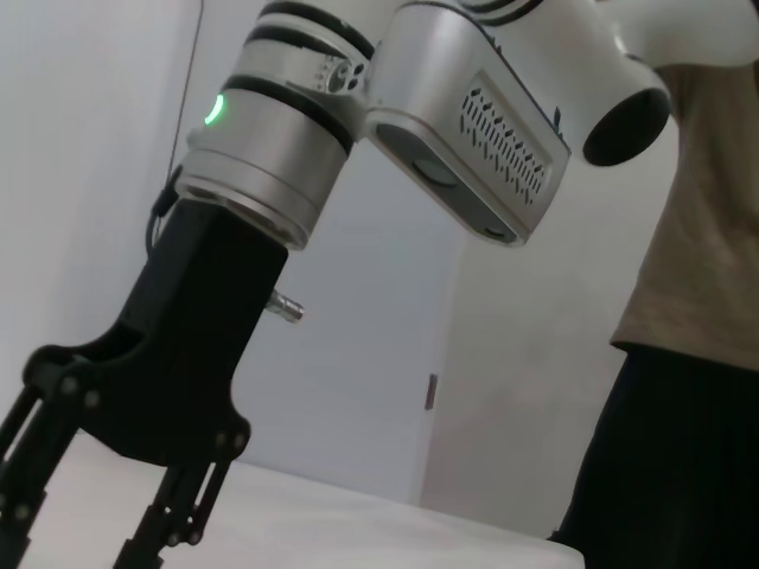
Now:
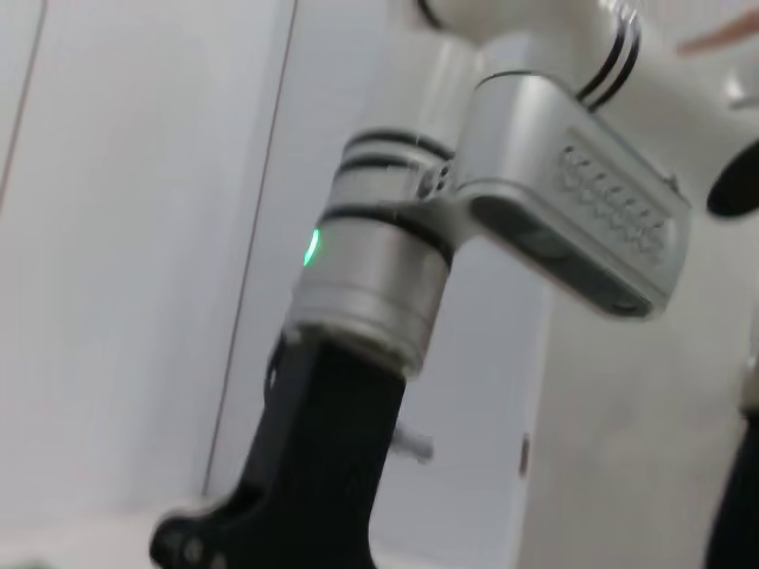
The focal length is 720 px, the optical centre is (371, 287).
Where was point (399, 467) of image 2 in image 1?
[310, 393]
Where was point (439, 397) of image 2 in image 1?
[351, 327]
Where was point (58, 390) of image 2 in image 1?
out of view
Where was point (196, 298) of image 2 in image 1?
[107, 221]
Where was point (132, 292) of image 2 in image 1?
[36, 211]
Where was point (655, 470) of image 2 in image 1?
[561, 404]
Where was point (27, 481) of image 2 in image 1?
out of view
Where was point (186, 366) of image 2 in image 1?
[96, 291]
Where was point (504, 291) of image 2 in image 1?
[418, 225]
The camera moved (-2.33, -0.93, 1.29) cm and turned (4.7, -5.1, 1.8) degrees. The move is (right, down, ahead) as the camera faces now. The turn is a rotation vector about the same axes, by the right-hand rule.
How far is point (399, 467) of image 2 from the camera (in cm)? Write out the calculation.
In image 1: (310, 393)
Lens distortion: small
Corrected for the turn = (310, 393) rotated by (-4.7, 5.1, -1.8) degrees = (378, 455)
Disparity in x = 378 - 399 = -21 px
Pixels from centre = 378 - 371 = 7 px
Depth = (focal length × move right - pixels from centre × move ahead) / disparity = (720 × (-2.33) - 7 × 1.29) / (-21) = (-1677.6 - 9.03) / (-21) = -1686.63 / (-21) = 80.3 cm
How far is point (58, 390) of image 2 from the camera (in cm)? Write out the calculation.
In image 1: out of view, so can't triangulate
Depth ≈ 65.6 cm
